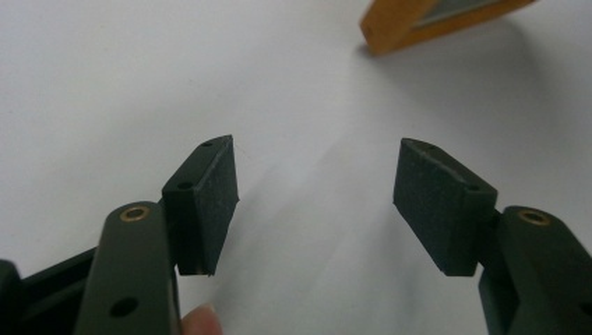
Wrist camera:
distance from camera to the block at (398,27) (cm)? 14.9 cm
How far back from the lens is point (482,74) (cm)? 17.8 cm
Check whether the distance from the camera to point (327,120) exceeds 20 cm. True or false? False
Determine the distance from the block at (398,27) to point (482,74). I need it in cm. 6.8 cm
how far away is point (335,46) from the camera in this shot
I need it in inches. 7.0 in
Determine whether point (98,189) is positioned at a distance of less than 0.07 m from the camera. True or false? False
